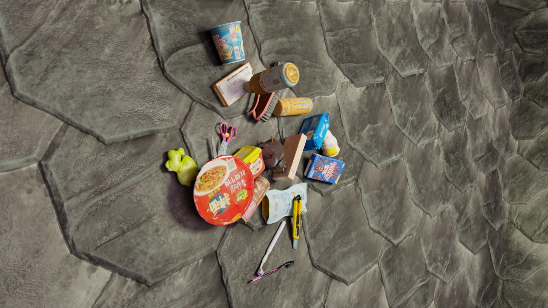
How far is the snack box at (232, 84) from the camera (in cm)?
119.1
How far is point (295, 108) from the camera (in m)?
1.286
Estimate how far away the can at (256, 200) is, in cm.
116.8
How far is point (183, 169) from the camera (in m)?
1.031
